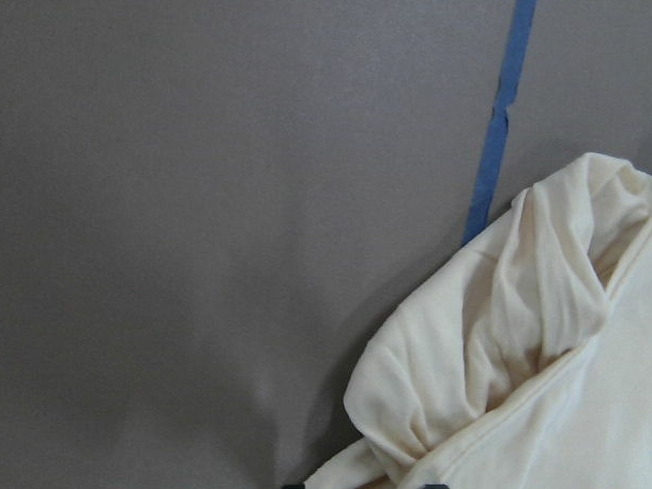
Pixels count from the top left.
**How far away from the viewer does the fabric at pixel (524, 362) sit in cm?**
17.4 centimeters.

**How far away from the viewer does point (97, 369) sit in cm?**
14.3 centimeters.

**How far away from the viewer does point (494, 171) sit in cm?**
19.4 centimeters.

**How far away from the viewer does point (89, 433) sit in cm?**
14.2 centimeters.

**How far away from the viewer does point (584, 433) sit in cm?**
19.1 centimeters.

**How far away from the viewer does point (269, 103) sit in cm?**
16.1 centimeters.

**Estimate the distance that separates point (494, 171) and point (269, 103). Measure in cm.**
9.2 centimeters.

